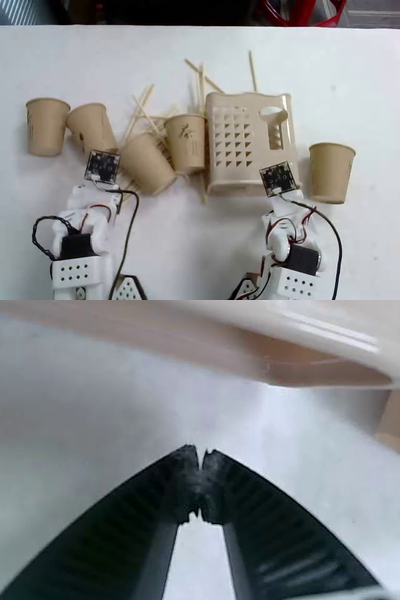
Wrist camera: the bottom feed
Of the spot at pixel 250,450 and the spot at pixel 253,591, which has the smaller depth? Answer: I'd say the spot at pixel 253,591.
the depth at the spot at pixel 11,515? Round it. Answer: Estimated at 17 cm.
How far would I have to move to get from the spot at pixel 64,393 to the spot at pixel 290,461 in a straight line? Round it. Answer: approx 9 cm
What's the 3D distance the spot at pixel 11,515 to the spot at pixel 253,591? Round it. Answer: That's roughly 11 cm.
